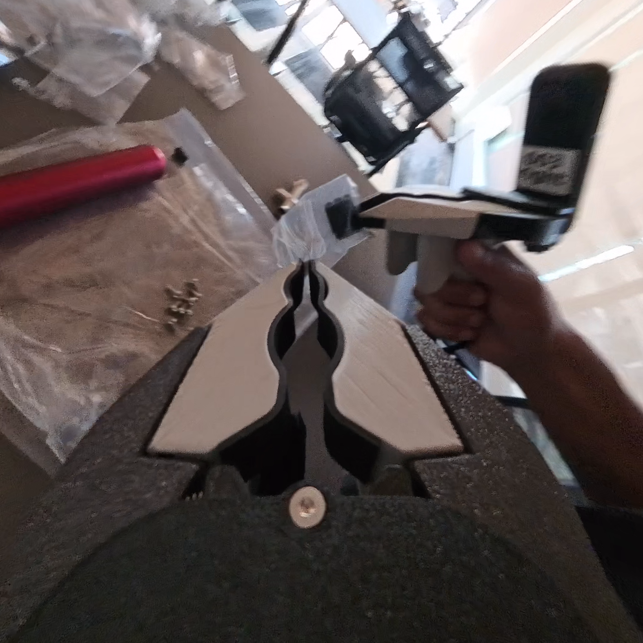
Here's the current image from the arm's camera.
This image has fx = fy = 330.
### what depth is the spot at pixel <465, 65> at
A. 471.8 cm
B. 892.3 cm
A

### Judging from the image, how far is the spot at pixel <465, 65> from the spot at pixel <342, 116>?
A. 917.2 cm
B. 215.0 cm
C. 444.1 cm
C

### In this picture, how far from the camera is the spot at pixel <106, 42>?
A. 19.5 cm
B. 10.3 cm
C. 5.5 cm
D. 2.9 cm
A

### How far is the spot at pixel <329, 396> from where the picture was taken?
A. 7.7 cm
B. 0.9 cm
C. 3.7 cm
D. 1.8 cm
A

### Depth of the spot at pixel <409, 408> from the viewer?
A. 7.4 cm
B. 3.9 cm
A

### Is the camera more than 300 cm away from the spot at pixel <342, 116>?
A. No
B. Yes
A

